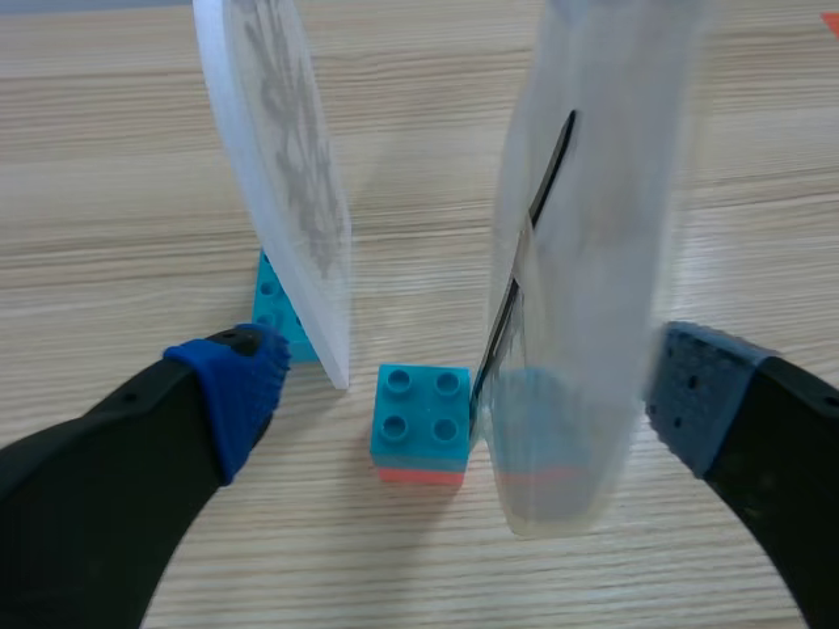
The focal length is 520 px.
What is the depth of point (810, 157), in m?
0.273
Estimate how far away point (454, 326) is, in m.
0.229
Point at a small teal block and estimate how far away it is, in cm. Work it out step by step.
Position in the image: (421, 413)
Edges: (418, 468), (424, 366)
Size in pixels = √((424 - 418)² + (468 - 366)²) = 102 px
Real size ≈ 3.4 cm
Depth = focal length · real size / size in pixels = 520 · 3.4 / 102 = 17.3 cm
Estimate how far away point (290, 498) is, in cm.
19.5
